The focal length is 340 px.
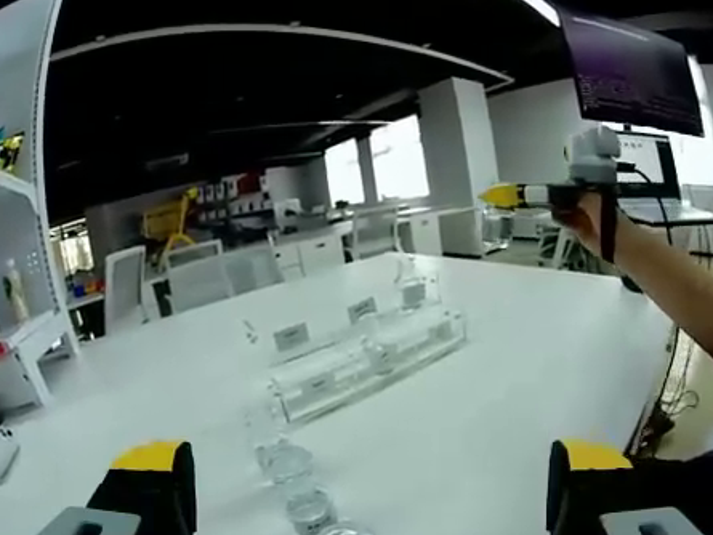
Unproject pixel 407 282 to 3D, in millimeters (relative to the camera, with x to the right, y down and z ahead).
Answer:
(88, 26, 580)

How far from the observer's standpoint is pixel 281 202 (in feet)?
18.91

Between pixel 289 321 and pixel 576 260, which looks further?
pixel 576 260

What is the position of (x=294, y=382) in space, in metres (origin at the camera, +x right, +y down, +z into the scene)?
(-0.085, 0.153, 0.434)

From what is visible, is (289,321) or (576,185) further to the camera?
(289,321)

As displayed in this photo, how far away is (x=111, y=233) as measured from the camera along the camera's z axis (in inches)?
169.27

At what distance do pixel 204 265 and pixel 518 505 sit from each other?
1240 mm

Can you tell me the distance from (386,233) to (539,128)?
333.6 centimetres

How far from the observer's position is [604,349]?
0.43 meters

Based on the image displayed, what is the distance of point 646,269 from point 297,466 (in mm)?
433

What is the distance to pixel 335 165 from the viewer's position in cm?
610.7

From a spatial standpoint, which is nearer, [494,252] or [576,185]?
[576,185]

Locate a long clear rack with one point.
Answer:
[367,359]

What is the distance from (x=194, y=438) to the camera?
39.1 centimetres

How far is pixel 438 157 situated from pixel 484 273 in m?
4.04

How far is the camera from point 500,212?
41.3 centimetres

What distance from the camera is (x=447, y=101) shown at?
420.9 cm

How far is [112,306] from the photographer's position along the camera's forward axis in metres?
1.19
